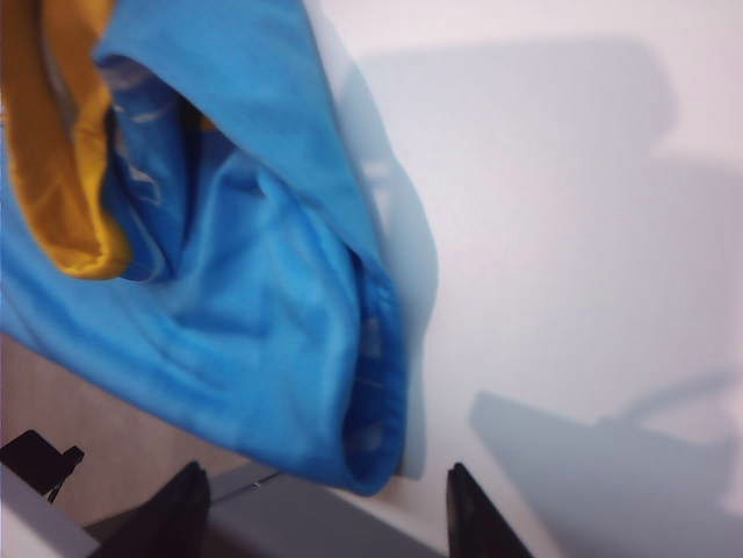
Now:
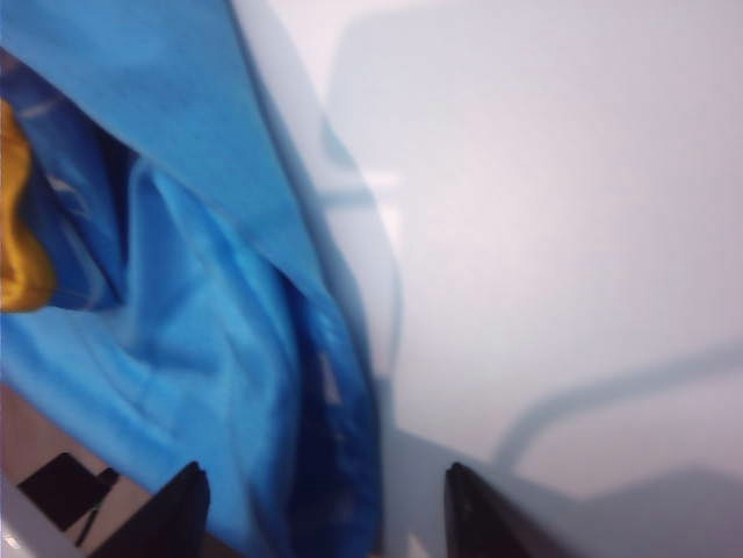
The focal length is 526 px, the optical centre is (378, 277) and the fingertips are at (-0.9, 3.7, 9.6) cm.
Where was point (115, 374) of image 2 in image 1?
[159, 339]
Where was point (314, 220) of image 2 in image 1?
[374, 214]
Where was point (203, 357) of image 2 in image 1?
[254, 323]
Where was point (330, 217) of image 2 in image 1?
[381, 211]
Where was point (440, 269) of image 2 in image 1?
[466, 258]
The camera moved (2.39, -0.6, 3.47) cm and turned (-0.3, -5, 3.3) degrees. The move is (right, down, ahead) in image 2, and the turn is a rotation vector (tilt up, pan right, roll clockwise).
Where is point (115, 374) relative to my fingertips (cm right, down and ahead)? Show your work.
In image 1: (159, 339)
Lens distortion: small
Without the rotation = (159, 339) rotated by (0.3, 5, -3.3) degrees = (215, 345)
Disparity in x = 215 - 115 = 100 px
Pixels from centre = 215 - 378 = -163 px
Depth = (focal length * move right - pixels from centre * move ahead) / disparity = (526 * 2.39 - (-163) * 3.47) / 100 = (1257.14 - (-565.61)) / 100 = 1822.75 / 100 = 18.2 cm
Right of the camera = (x - centre x) * depth / focal length = (115 - 378) * 18.2 / 526 = -9.1 cm
Down from the camera = (y - centre y) * depth / focal length = (374 - 277) * 18.2 / 526 = 3.4 cm
Offset = (right, down, depth) - fingertips = (-9.1, 3.4, 18.2) - (-0.9, 3.7, 9.6) = (-8.2, -0.3, 8.6) cm
Would closing now pinch that exact spot? no
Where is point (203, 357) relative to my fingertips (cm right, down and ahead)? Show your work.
In image 1: (254, 323)
Lens distortion: small
Without the rotation = (254, 323) rotated by (0.3, 5, -3.3) degrees = (304, 325)
Disparity in x = 304 - 203 = 101 px
Pixels from centre = 304 - 378 = -74 px
Depth = (focal length * move right - pixels from centre * move ahead) / disparity = (526 * 2.39 - (-74) * 3.47) / 101 = (1257.14 - (-256.78)) / 101 = 1513.92 / 101 = 15.0 cm
Right of the camera = (x - centre x) * depth / focal length = (203 - 378) * 15.0 / 526 = -5.0 cm
Down from the camera = (y - centre y) * depth / focal length = (357 - 277) * 15.0 / 526 = 2.3 cm
Offset = (right, down, depth) - fingertips = (-5.0, 2.3, 15.0) - (-0.9, 3.7, 9.6) = (-4.1, -1.4, 5.4) cm
Would closing now pinch that exact spot? no
